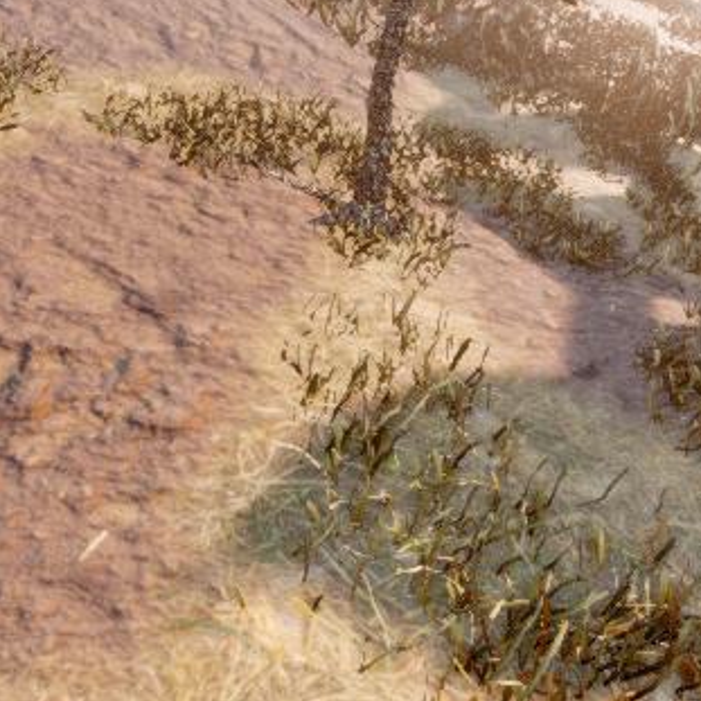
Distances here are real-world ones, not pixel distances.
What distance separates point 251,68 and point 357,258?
4.59 meters

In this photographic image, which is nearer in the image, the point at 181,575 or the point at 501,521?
the point at 181,575

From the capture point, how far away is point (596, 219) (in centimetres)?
839

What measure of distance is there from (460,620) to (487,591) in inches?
9.6

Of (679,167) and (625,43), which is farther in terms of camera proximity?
(625,43)

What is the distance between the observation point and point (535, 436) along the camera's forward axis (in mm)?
4898

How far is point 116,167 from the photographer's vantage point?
7.16 meters

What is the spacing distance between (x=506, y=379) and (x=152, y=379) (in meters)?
2.49

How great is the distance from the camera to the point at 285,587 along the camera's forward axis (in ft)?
11.8

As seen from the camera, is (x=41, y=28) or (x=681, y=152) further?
(x=681, y=152)

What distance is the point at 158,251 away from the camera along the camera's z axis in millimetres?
6007

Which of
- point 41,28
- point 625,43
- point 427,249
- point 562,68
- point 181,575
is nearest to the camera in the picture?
point 181,575

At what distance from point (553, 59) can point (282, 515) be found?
10.8 m

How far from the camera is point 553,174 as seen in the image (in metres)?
9.18

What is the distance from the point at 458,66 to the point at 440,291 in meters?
6.45

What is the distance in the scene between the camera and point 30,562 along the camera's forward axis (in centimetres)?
348

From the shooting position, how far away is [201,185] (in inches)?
285

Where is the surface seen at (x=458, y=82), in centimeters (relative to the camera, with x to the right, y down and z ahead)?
(174, -429, 1089)

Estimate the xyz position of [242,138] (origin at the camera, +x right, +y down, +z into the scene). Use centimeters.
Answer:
(-119, -239, 797)

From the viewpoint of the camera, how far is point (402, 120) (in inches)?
377

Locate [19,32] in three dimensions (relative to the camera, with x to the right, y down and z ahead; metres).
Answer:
(-4.07, -3.96, 8.91)

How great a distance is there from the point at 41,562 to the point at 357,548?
1422 mm

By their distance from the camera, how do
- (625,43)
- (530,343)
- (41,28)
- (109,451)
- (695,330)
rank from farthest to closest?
1. (625,43)
2. (41,28)
3. (695,330)
4. (530,343)
5. (109,451)
